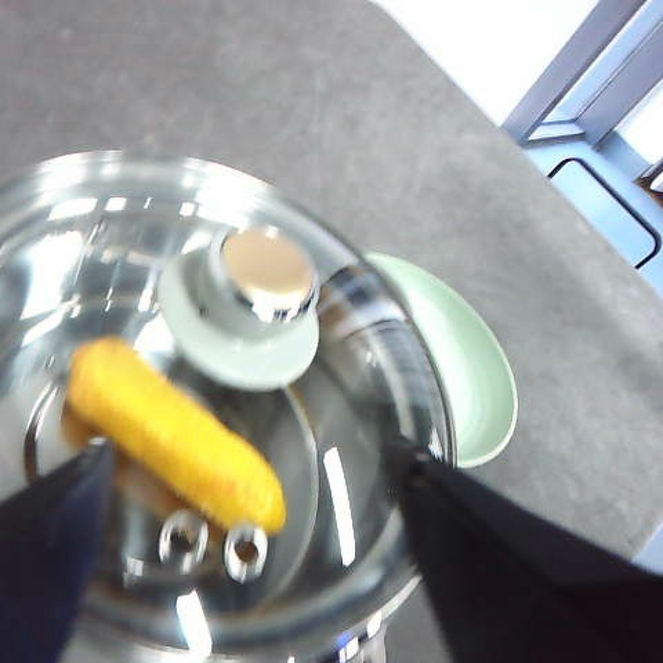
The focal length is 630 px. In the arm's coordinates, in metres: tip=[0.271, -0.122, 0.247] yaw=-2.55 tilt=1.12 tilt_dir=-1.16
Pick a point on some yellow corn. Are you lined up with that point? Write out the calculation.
Yellow corn: pixel (176, 435)
Where the gripper would land if lowered vertically: (143, 613)
Offset right in the image ≈ 0.010 m
Offset up in the image ≈ 0.087 m
Image right, in the arm's axes = (cos(yaw), sin(yaw)) = (cos(-2.55), sin(-2.55)) = (-0.830, -0.558)
Image up, in the arm's axes = (-sin(yaw), cos(yaw)) = (0.558, -0.830)
Move = offset right * image right + offset up * image up = 0.010 * (-0.830, -0.558) + 0.087 * (0.558, -0.830) = (0.040, -0.078) m
New position = tip + move = (0.271, -0.122) + (0.040, -0.078) = (0.311, -0.200) m
Distance to move = sqrt(0.040^2 + (-0.078)^2) = 0.088 m
Lined up (within 0.02 m)? 0.088 >= 0.02, so no
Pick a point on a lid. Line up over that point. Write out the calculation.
Lid: pixel (65, 264)
Where the gripper would land if lowered vertically: (143, 613)
Offset right in the image ≈ -0.055 m
Offset up in the image ≈ 0.161 m
Image right, in the arm's axes = (cos(yaw), sin(yaw)) = (cos(-2.55), sin(-2.55)) = (-0.830, -0.558)
Image up, in the arm's axes = (-sin(yaw), cos(yaw)) = (0.558, -0.830)
Move = offset right * image right + offset up * image up = -0.055 * (-0.830, -0.558) + 0.161 * (0.558, -0.830) = (0.135, -0.103) m
New position = tip + move = (0.271, -0.122) + (0.135, -0.103) = (0.406, -0.225) m
Distance to move = sqrt(0.135^2 + (-0.103)^2) = 0.170 m
Lined up to begin with (within 0.02 m)? 0.170 >= 0.02, so no
